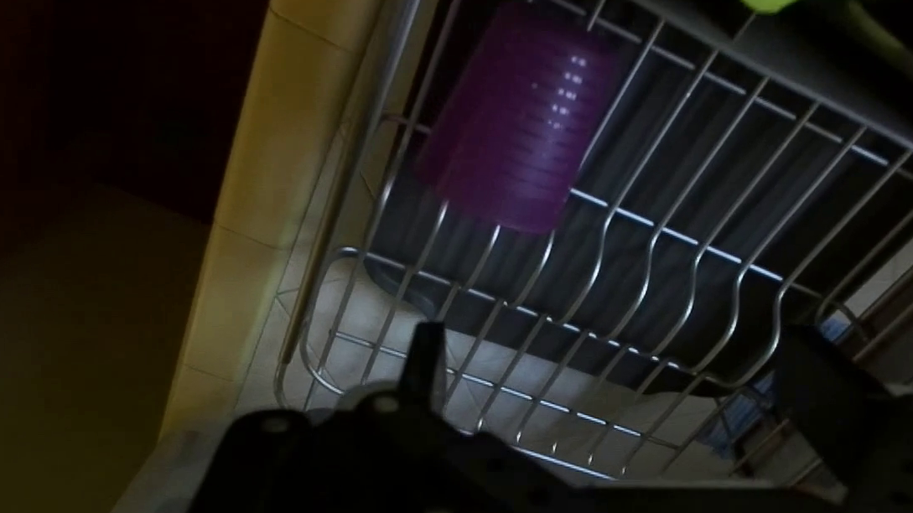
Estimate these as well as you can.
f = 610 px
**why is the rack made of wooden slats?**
it isn't wooden, the rack is made of shiny metal wire.

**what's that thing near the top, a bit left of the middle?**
that's a purple ridged plastic cup.

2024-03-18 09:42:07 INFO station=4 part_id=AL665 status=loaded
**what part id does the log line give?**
the part id is AL665.

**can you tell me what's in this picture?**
it's a dim, tilted close-up of a metal wire dish rack with a purple cup upside down on it, a dark ridged tray underneath, tiled surfaces around it, and black gripper parts along the bottom.

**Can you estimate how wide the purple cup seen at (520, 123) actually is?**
About 0.07 m.

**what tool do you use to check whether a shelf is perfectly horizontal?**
a spirit level

